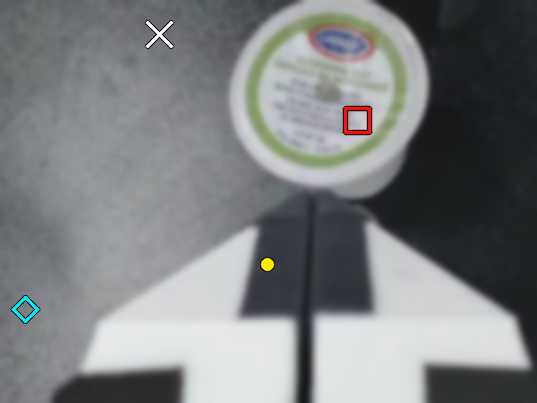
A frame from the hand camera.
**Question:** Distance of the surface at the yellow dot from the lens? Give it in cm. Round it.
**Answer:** around 9 cm

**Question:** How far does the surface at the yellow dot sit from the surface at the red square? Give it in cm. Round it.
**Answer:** around 9 cm

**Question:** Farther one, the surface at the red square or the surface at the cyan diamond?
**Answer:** the surface at the cyan diamond

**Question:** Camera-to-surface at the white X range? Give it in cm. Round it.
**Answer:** around 23 cm

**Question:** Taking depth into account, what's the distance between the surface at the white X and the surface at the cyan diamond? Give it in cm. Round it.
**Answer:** around 9 cm

